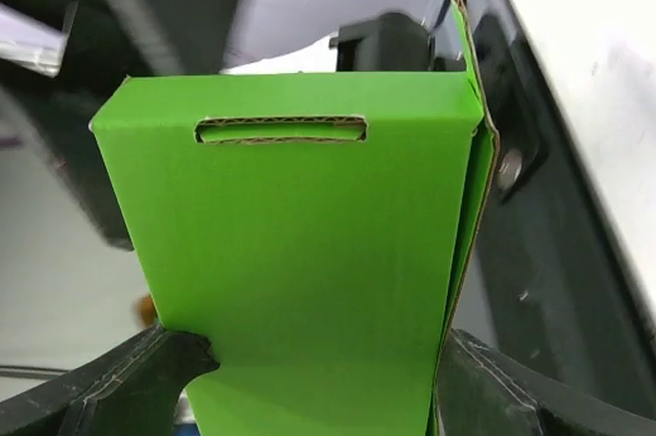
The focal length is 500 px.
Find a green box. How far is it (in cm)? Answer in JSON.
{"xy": [302, 208], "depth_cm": 10.9}
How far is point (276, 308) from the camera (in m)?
0.131
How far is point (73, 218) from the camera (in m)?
2.581
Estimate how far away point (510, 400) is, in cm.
9.0
